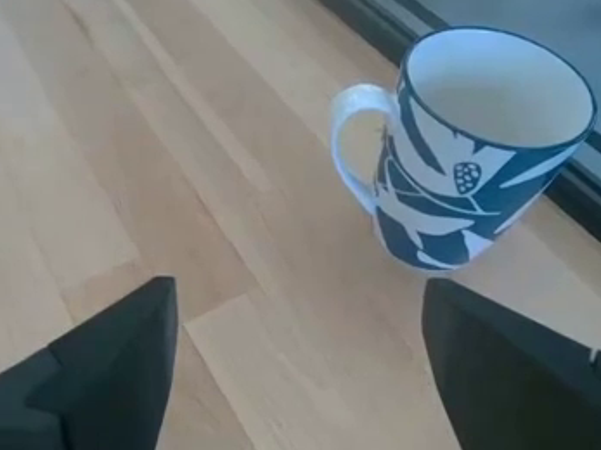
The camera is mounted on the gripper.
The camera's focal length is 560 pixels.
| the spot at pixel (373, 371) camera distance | 11 inches |
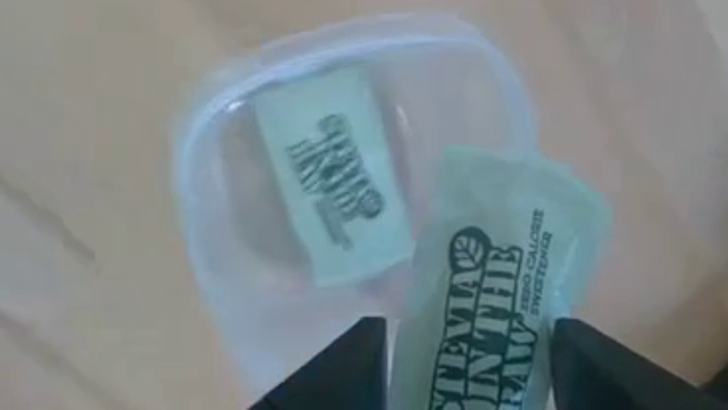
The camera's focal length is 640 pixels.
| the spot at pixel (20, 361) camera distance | 8 inches |
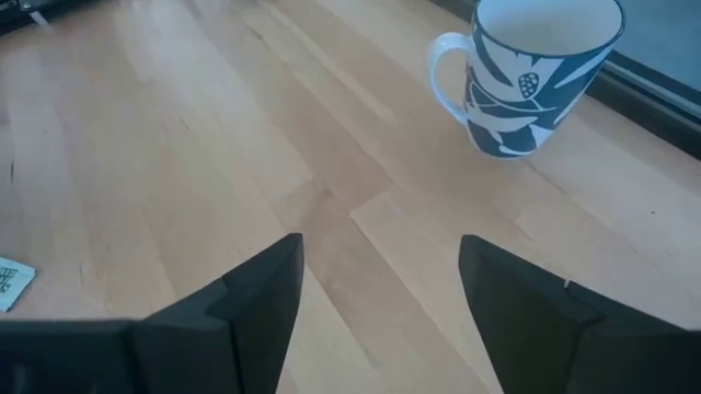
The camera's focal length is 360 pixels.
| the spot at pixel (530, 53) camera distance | 8 inches |
